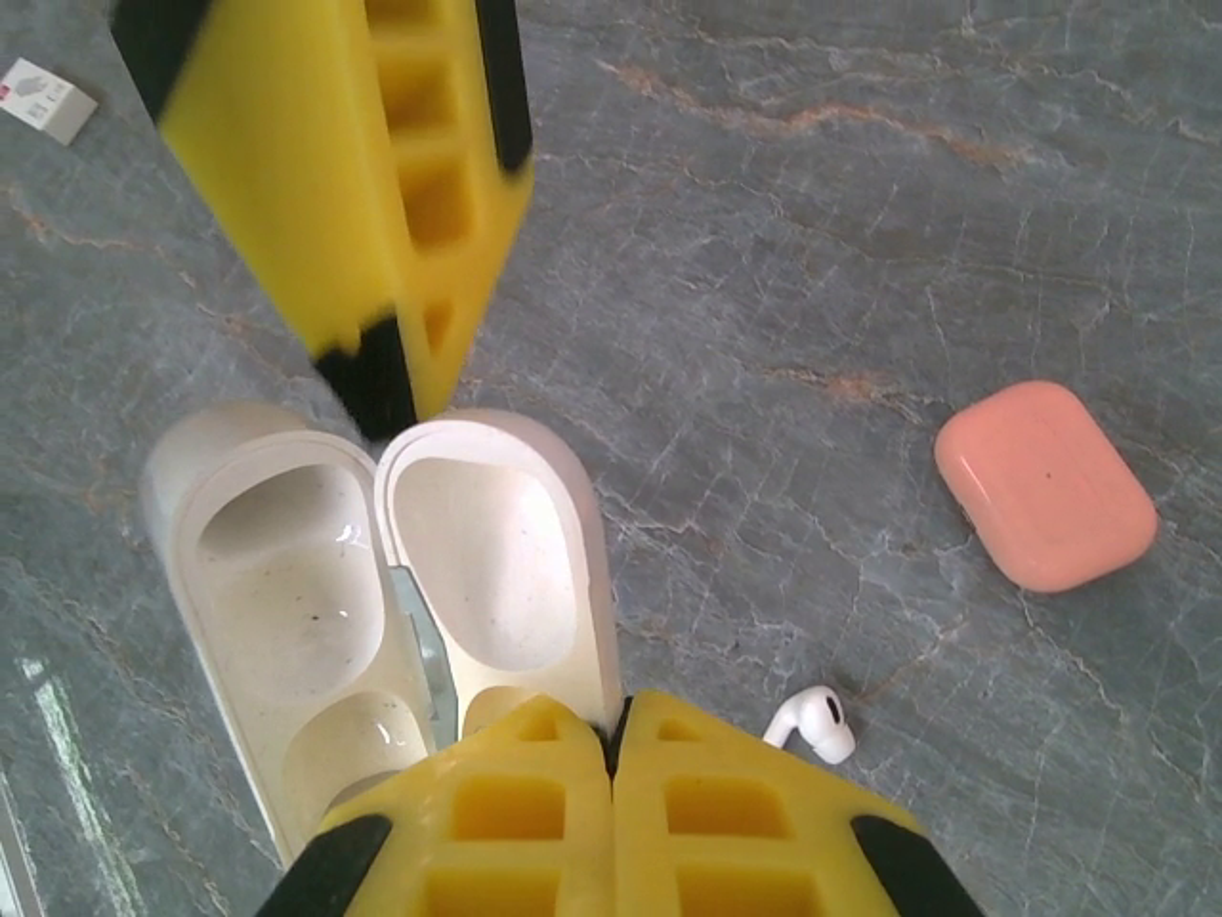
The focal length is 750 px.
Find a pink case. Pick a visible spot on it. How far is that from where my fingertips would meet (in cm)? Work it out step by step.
Where the fingertips would meet: pixel (621, 733), depth ≈ 9.3 cm
Pink case: pixel (1047, 484), depth ≈ 21.2 cm
Ahead = object depth − fingertip depth = 21.2 − 9.3 = 11.9 cm
Right of the fingertips ≈ 12.2 cm
Down from the fingertips ≈ -2.6 cm
Distance = √(ahead² + right² + down²) = √(11.9² + 12.2² + (-2.6)²) = 17.2 cm
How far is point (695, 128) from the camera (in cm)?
30.1
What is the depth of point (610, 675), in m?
0.08
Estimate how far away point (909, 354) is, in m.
0.25
